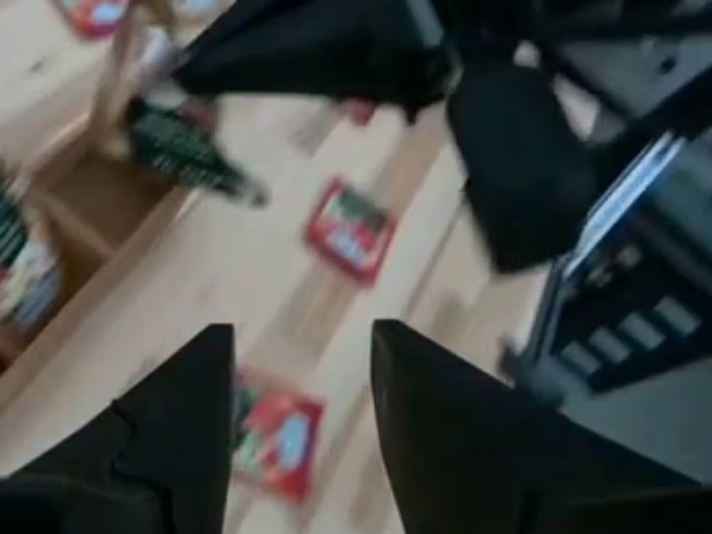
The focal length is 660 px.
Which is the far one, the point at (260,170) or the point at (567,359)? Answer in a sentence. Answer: Of the point at (260,170) and the point at (567,359), the camera is farther from the point at (567,359).
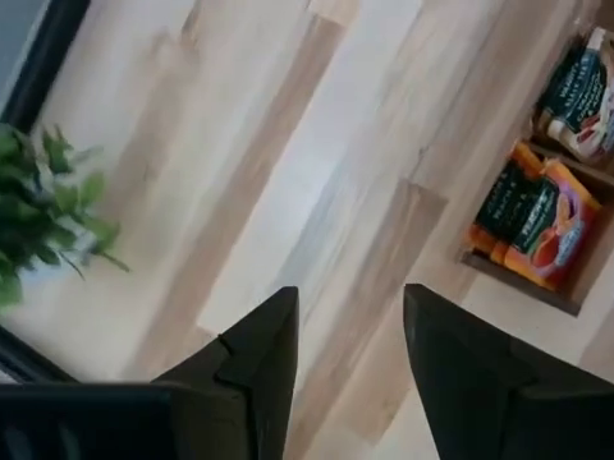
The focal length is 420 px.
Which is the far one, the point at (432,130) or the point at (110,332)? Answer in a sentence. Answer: Of the point at (432,130) and the point at (110,332), the camera is farther from the point at (110,332).
